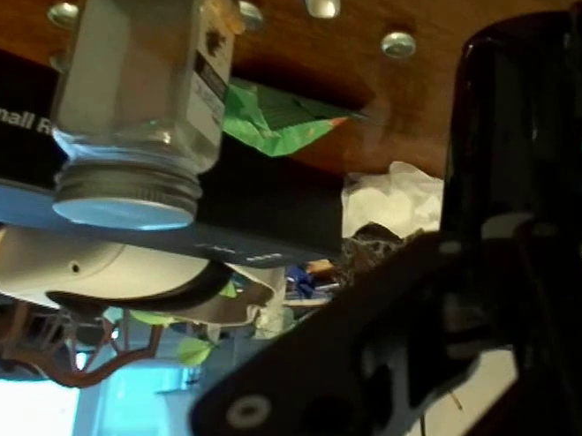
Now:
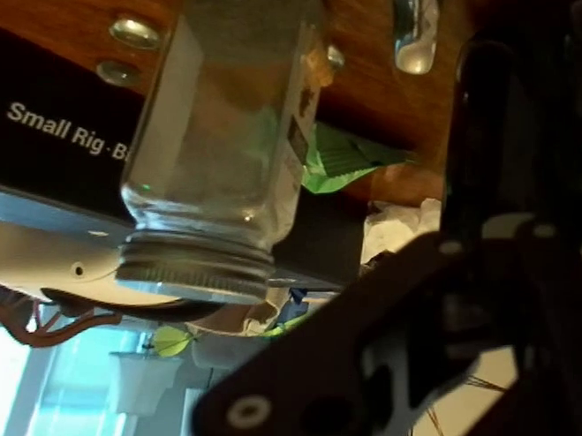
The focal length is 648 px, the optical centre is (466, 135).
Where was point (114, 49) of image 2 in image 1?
[60, 39]
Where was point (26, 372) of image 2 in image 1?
[77, 420]
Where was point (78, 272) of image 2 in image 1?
[75, 269]
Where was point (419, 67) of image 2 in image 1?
[330, 11]
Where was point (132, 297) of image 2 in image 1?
[129, 286]
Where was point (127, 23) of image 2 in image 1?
[63, 6]
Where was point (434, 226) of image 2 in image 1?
[406, 187]
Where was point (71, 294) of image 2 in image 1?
[74, 294]
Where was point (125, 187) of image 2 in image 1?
[55, 127]
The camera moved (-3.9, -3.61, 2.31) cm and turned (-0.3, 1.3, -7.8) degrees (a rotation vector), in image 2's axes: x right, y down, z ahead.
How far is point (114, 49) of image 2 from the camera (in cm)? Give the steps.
In image 1: (60, 39)
Lens distortion: small
With the camera's turn undone = (60, 39) rotated by (0.3, -1.3, 7.8) degrees = (56, -22)
Parallax in y = -22 - 49 = -71 px
Pixels from centre = -22 - 135 = -157 px
Depth = (focal length · move down - pixels from centre · move ahead) / parallax = (648 · (-3.61) - (-157) · 2.31) / (-71) = (-2339.28 - (-362.67)) / (-71) = -1976.61 / (-71) = 27.8 cm
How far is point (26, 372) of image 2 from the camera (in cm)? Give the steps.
In image 1: (77, 420)
Lens distortion: small
With the camera's turn undone = (77, 420) rotated by (0.3, -1.3, 7.8) degrees = (22, 363)
Parallax in y = 363 - 372 = -9 px, too small to triangulate
Estimated depth ≈ 418.7 cm
